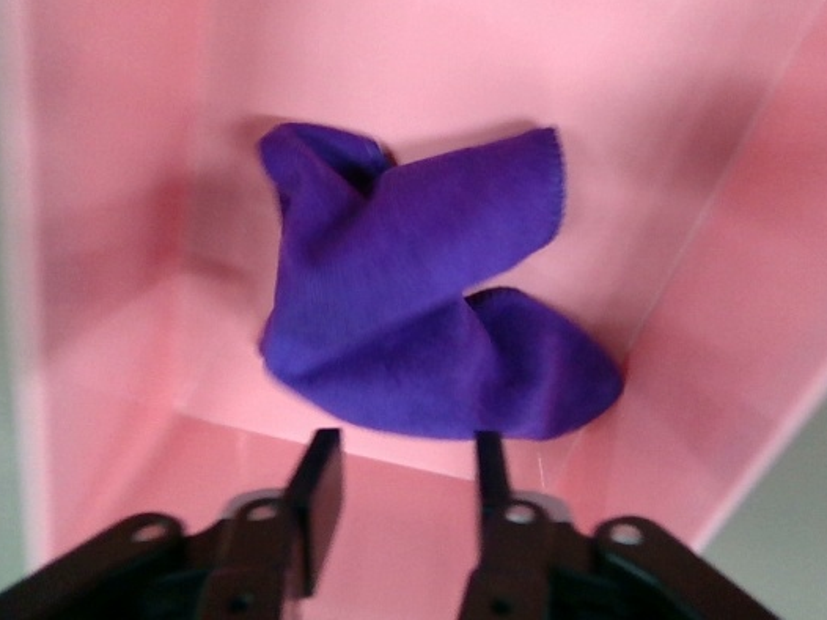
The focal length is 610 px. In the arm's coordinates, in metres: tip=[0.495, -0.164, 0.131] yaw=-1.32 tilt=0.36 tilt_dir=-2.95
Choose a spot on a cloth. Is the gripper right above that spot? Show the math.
Cloth: at (415, 312)
Going straight down, the gripper lands at: (425, 302)
Gap right in the picture ≈ -0.005 m
Gap up in the picture ≈ -0.006 m
Picture right, in the arm's axes = (cos(yaw), sin(yaw)) = (cos(-1.32), sin(-1.32)) = (0.248, -0.969)
Picture up, in the arm's axes = (-sin(yaw), cos(yaw)) = (0.969, 0.248)
Move = gap right · picture right + gap up · picture up = -0.005 · (0.248, -0.969) + (-0.006) · (0.969, 0.248) = (-0.007, 0.003) m
New position = tip + move = (0.495, -0.164) + (-0.007, 0.003) = (0.488, -0.161) m
Length of the move = √((-0.007)² + 0.003²) = 0.008 m
Lined up (within 0.02 m)? 0.008 < 0.02, so yes
